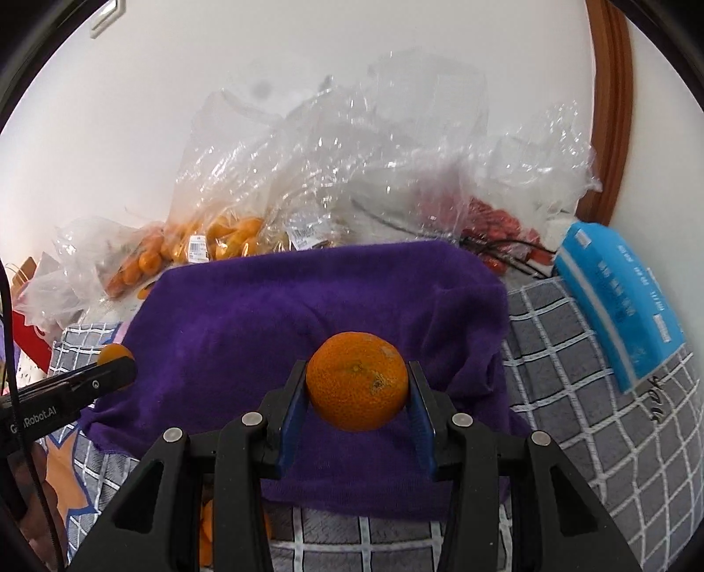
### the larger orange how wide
39 mm

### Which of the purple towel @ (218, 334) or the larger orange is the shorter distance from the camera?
the larger orange

